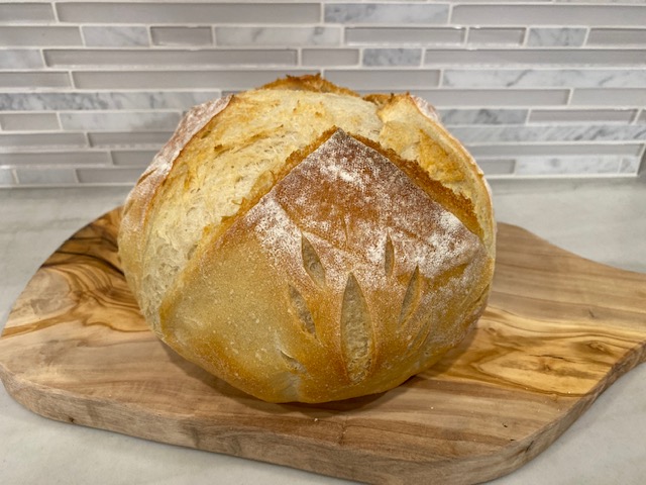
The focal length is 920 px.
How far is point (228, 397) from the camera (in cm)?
56.7
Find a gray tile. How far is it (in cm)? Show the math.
Pixel: (170, 58)
Endpoints: (44, 56), (295, 56)
Size in the image = 295 - 44 = 251 px
Actual size ≈ 20.0 cm
Depth = focal length * actual size / size in the image = 920 * 20.0 / 251 = 73.3 cm
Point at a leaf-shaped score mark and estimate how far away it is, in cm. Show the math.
Pixel: (355, 330)
Endpoints: (350, 273), (359, 380)
Size in the image = sqrt((359 - 350)^2 + (380 - 273)^2) = 107 px
Actual size ≈ 6.1 cm
Depth = focal length * actual size / size in the image = 920 * 6.1 / 107 = 52.4 cm
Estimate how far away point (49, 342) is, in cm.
60.2
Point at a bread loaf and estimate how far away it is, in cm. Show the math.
Pixel: (310, 239)
Endpoints: (119, 239), (492, 239)
Size in the image = 492 - 119 = 373 px
Actual size ≈ 21.3 cm
Depth = focal length * actual size / size in the image = 920 * 21.3 / 373 = 52.5 cm
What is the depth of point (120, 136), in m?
0.792
